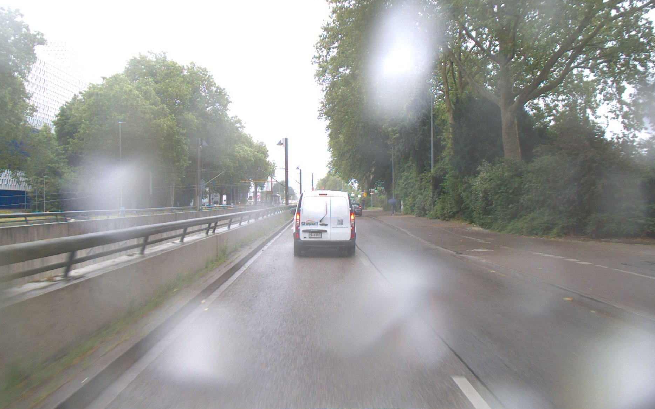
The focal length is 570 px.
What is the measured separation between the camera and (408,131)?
49.5 meters

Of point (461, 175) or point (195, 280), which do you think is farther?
point (461, 175)

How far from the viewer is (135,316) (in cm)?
651

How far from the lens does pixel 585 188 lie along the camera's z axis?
2081 cm

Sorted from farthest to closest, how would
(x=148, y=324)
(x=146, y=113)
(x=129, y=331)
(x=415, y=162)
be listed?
(x=146, y=113), (x=415, y=162), (x=148, y=324), (x=129, y=331)

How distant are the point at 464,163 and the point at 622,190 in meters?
12.4

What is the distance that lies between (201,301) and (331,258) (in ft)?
22.5

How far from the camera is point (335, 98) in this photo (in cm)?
6611

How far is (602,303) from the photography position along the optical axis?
8515mm

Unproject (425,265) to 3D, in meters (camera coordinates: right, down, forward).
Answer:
(2.39, 1.43, 13.86)

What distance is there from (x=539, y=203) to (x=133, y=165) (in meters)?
54.0

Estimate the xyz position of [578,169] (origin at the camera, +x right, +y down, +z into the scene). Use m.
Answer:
(8.93, -1.18, 20.07)

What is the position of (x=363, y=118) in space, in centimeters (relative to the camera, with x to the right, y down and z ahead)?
(416, -948, 6536)

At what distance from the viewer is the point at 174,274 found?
897 centimetres

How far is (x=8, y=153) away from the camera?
64.9 m

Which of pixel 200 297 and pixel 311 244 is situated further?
pixel 311 244

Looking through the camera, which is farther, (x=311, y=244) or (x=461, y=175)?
(x=461, y=175)

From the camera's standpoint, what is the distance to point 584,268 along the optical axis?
12.1 metres

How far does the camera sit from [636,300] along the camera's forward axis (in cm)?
832

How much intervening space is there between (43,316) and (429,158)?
4658cm

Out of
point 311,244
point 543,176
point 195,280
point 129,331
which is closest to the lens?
point 129,331

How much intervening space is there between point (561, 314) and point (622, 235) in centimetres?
1376

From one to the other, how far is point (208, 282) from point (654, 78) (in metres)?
25.0
